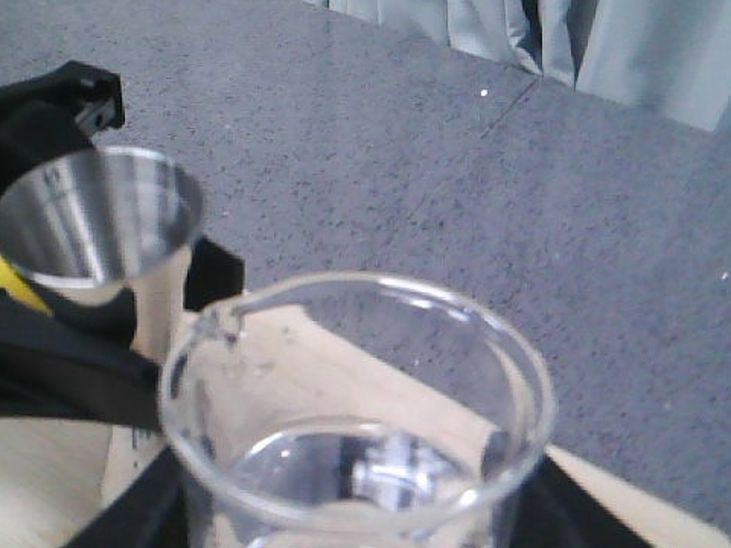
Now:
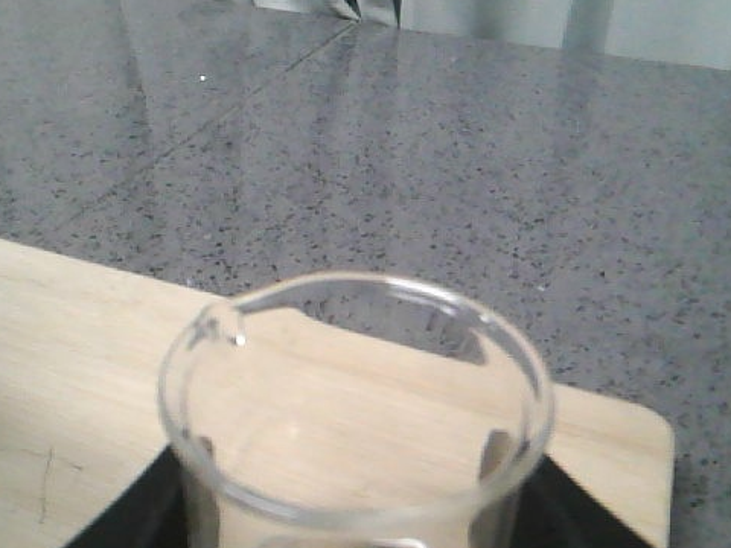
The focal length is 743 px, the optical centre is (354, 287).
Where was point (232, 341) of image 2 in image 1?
moved
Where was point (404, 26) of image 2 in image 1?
[579, 88]
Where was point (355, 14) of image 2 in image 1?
[538, 70]
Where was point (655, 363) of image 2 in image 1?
out of view
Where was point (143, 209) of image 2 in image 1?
hidden
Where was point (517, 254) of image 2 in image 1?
[654, 370]
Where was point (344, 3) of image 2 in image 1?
[531, 60]
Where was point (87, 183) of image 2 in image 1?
[344, 255]
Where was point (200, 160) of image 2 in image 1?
[421, 239]
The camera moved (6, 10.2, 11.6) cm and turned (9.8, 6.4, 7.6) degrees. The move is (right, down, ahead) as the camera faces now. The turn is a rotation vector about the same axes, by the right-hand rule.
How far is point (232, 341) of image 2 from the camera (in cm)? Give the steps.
In image 1: it moved, so can't triangulate
Depth by eye ~ 10.5 cm
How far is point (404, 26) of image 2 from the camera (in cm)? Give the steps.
In image 1: (579, 88)
Lens distortion: small
Without the rotation = (579, 88) rotated by (-9.8, -6.4, -7.6) degrees = (467, 202)
Shift in y = 202 - 26 = 176 px
Pixels from centre = 202 - 287 = -85 px
Depth = (focal length * move down - pixels from centre * move ahead) / shift = (743 * 10.2 - (-85) * 11.6) / 176 = (7578.6 - (-986)) / 176 = 8564.6 / 176 = 48.7 cm
